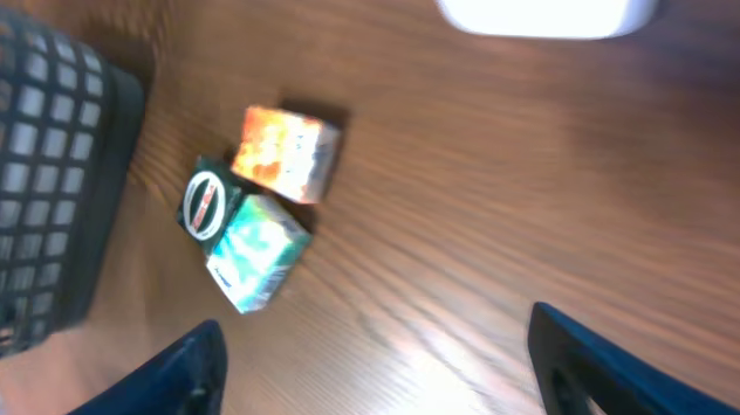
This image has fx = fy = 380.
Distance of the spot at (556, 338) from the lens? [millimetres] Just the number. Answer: 82
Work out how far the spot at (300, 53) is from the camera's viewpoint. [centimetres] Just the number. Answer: 29.2
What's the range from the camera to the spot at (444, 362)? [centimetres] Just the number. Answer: 22.2
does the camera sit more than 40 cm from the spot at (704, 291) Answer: Nope
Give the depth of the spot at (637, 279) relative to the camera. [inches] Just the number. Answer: 6.9
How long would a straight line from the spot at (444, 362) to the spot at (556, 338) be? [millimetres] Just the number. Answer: 153
